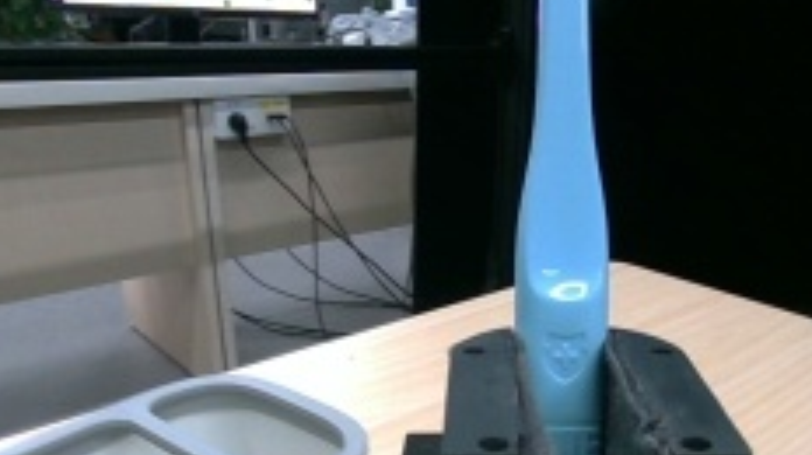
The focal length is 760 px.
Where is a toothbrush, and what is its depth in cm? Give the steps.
Position in the image: (565, 222)
Opposite edges: (519, 339), (603, 339)
Span in pixels = 603 − 519 = 84 px
True span ≈ 1.1 cm
Depth = focal length × true span ÷ span in pixels = 760 × 1.1 ÷ 84 = 10.0 cm
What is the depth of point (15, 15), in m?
3.248
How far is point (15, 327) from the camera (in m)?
2.032
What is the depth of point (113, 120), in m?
1.358
